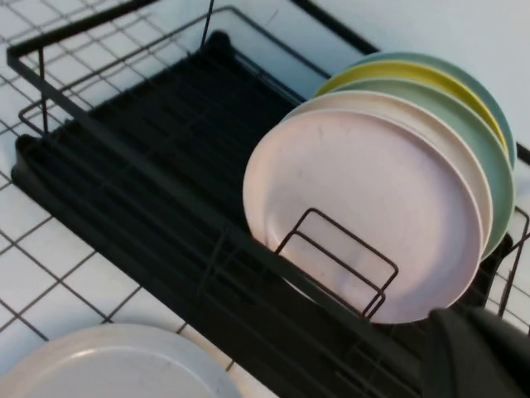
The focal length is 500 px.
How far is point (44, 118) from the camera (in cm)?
44.4
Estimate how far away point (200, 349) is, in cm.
41.0
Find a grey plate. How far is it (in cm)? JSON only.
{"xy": [108, 365], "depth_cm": 38.1}
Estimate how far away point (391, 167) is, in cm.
34.3
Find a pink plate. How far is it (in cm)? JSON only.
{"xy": [364, 208], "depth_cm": 37.2}
